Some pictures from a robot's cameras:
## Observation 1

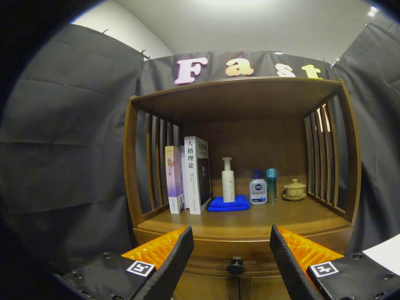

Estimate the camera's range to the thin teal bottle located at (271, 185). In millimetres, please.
509 mm.
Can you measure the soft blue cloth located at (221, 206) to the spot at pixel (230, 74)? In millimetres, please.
1233 mm.
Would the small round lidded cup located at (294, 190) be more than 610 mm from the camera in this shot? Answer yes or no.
No.
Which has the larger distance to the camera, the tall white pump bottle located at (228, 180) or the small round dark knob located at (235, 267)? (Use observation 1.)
The tall white pump bottle.
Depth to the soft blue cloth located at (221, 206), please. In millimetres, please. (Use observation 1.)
480 mm.
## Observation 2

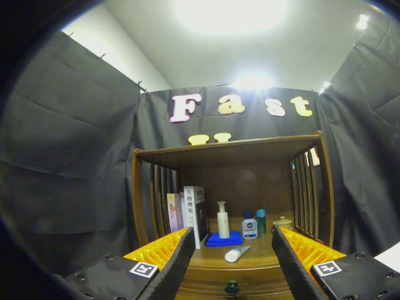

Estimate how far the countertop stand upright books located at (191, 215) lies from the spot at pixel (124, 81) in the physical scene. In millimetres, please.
1670 mm.
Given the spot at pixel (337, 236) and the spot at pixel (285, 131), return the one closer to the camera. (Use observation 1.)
The spot at pixel (337, 236).
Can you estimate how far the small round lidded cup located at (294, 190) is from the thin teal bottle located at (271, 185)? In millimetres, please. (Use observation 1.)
88 mm.
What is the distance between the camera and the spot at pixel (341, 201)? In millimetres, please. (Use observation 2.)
821 mm.
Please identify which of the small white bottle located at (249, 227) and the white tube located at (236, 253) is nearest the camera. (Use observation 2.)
The white tube.
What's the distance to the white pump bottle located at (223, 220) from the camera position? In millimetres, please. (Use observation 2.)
578 mm.
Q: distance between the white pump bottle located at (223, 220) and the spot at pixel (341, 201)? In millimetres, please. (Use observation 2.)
1005 mm.
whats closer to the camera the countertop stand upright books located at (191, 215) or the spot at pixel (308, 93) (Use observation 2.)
The countertop stand upright books located at (191, 215).
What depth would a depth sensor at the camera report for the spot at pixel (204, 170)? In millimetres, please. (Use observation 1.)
566 mm.
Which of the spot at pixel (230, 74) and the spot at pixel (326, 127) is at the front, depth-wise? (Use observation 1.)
The spot at pixel (326, 127).
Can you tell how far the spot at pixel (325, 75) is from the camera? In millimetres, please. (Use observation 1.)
1157 mm.
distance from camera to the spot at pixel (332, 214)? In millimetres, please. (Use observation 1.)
286 mm.
